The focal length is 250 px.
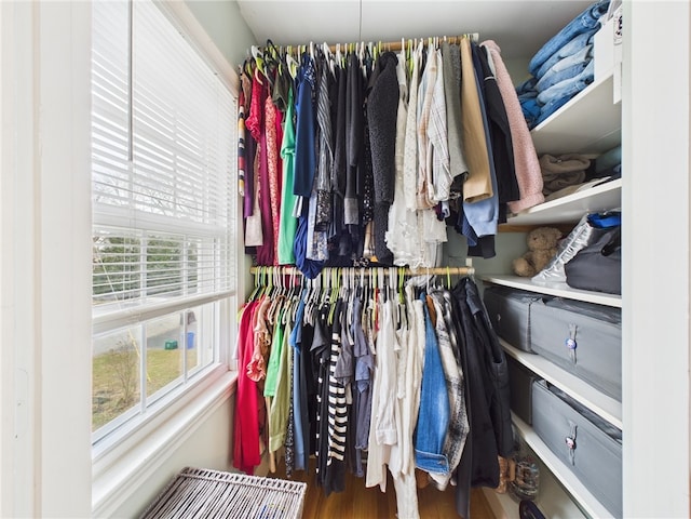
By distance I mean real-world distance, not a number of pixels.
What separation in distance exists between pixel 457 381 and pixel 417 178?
86cm

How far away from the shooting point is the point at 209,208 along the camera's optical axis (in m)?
1.13

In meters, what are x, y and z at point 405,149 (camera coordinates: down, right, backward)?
(-0.46, 0.25, -1.07)

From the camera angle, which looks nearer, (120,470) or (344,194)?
(120,470)

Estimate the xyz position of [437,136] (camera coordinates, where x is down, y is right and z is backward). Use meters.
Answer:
(-0.48, 0.36, -1.00)

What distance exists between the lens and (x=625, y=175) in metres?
0.46

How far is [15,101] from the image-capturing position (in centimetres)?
37

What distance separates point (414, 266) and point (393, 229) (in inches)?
7.5

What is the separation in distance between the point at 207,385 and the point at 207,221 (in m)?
0.73

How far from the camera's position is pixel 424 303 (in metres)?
1.19

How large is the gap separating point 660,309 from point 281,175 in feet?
4.15

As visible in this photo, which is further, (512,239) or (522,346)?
(512,239)

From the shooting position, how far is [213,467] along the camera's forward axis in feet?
3.43

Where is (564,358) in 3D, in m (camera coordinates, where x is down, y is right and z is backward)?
(0.35, 0.78, -0.90)

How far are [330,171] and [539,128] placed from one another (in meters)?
0.87

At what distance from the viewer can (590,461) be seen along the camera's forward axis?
79 centimetres

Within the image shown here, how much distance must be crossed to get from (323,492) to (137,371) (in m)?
1.12

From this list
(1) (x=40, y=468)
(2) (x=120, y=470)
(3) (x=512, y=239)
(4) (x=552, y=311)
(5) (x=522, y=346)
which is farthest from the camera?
(3) (x=512, y=239)

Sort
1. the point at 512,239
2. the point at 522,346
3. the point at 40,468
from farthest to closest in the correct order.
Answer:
the point at 512,239 → the point at 522,346 → the point at 40,468

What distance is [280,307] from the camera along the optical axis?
1.26 meters

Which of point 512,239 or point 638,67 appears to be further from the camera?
point 512,239

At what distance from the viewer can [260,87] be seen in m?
1.22

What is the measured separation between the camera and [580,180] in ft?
3.77
